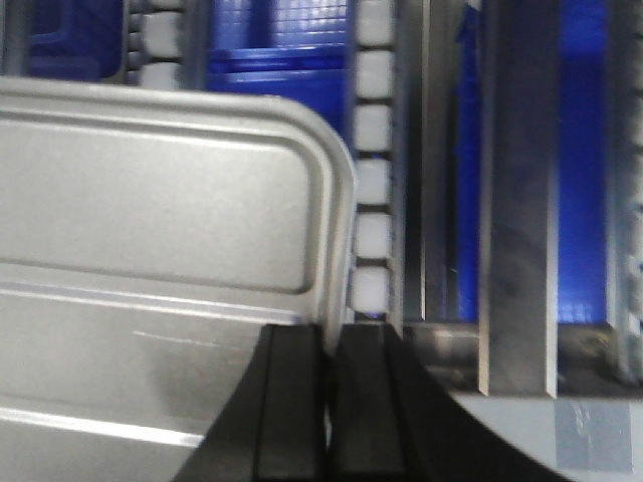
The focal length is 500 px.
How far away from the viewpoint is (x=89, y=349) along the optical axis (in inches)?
5.34

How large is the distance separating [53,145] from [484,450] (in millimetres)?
121

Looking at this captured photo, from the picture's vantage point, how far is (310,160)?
0.397 feet

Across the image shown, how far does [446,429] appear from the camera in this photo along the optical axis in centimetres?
7.1

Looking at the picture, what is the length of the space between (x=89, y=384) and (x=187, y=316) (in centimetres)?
3.6

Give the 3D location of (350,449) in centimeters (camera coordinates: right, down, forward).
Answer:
(0.4, 3.4, 7.4)

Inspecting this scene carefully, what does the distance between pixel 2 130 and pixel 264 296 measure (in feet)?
0.265

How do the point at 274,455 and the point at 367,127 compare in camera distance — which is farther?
the point at 367,127

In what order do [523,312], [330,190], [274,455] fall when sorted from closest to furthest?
[274,455] < [330,190] < [523,312]

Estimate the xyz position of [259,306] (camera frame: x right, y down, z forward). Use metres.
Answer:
(-0.015, 0.021, 0.125)

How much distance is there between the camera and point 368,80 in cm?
31.7

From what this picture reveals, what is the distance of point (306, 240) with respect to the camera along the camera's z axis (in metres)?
0.125

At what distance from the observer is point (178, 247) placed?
12.8 cm

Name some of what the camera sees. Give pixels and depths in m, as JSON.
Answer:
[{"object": "tray", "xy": [151, 200], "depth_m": 0.127}]

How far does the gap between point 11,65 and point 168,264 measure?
0.243 m

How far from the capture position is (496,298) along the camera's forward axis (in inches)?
11.19

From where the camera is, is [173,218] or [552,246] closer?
[173,218]

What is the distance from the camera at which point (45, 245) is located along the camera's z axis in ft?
0.434
